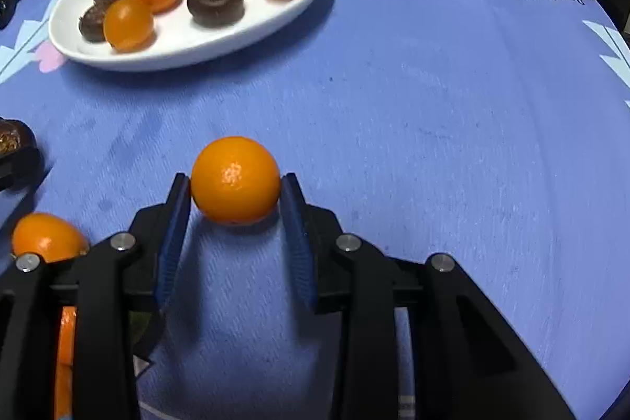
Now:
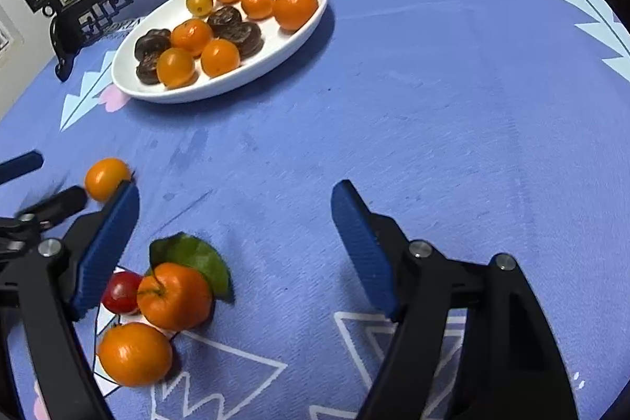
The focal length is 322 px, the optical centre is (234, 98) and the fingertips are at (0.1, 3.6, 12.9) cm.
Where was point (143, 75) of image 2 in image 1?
[87, 29]
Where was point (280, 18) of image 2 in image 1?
out of view
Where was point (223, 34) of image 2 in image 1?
out of view
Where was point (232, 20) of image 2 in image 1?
out of view
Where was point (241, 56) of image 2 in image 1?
[217, 23]
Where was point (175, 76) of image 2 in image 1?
[127, 36]
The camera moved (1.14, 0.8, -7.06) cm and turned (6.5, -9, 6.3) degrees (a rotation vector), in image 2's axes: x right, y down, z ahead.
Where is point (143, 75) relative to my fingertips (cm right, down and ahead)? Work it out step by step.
In image 1: (87, 29)
Lens distortion: too large to triangulate
Depth ≈ 32.8 cm
Right of the camera ≈ -9.5 cm
Down from the camera ≈ -2.5 cm
Offset = (right, down, depth) − fingertips = (-9.5, -2.5, 32.8) − (0.1, 3.6, 12.9) = (-9.6, -6.1, 19.9) cm
If I closed now, would that point be between the fingertips? no
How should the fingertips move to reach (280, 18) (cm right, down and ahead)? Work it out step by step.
In image 1: out of view, so can't triangulate
Depth ≈ 29.7 cm
Right of the camera ≈ 4.4 cm
Down from the camera ≈ -7.6 cm
Offset = (right, down, depth) − fingertips = (4.4, -7.6, 29.7) − (0.1, 3.6, 12.9) = (4.3, -11.2, 16.8) cm
If I closed now, would that point be between the fingertips? no
